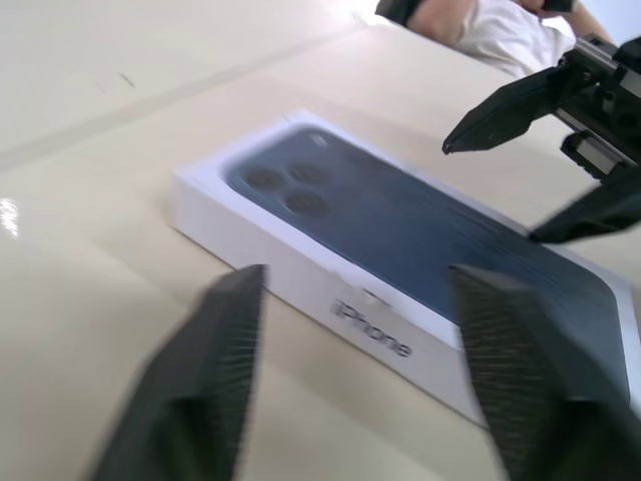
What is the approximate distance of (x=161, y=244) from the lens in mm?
166

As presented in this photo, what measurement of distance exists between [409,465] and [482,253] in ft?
0.275

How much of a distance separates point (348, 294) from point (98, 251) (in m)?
0.101

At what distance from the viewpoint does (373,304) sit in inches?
5.03

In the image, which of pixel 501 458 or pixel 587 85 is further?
pixel 587 85

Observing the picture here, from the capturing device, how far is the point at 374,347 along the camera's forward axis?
0.140 metres

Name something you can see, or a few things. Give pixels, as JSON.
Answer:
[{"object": "lid", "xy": [421, 241]}]

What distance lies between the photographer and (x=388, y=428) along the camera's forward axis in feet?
0.427

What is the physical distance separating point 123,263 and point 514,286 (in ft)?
0.454

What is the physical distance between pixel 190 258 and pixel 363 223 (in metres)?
0.073

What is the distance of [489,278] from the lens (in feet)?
0.289

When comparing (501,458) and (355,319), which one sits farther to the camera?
(355,319)

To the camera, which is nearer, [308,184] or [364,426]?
[364,426]

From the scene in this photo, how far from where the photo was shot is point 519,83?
18.2 centimetres

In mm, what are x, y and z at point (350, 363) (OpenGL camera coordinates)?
(10, -45, -144)

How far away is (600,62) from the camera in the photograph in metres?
0.177

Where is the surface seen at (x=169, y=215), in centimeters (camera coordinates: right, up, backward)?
(-6.9, 1.2, -18.0)

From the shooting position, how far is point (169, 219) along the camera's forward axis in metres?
0.177
